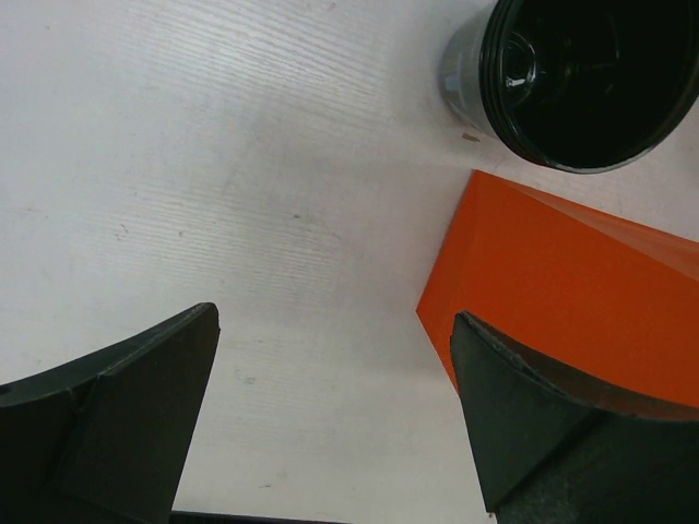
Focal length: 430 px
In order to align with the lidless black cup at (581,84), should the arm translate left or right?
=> right
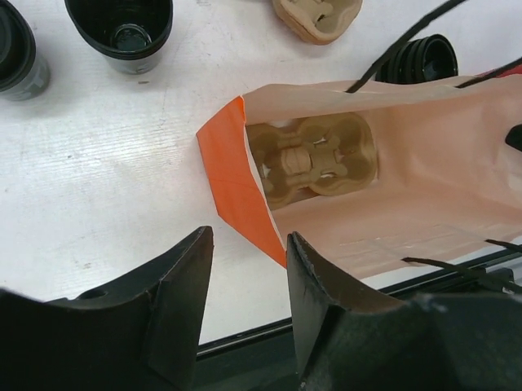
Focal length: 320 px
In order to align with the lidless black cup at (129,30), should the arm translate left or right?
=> left
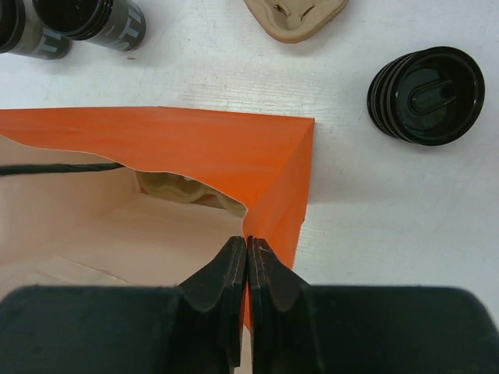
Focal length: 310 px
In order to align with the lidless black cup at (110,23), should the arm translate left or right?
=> left
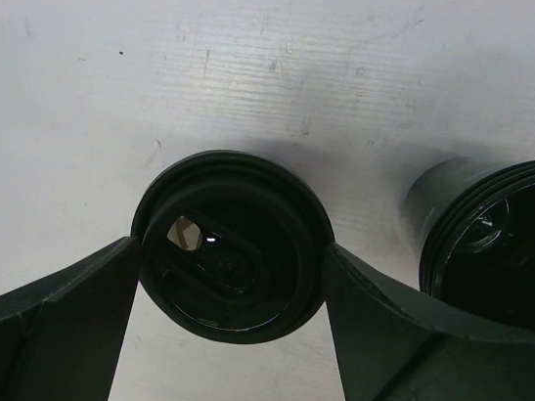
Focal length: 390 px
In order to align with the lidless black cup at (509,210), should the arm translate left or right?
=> right
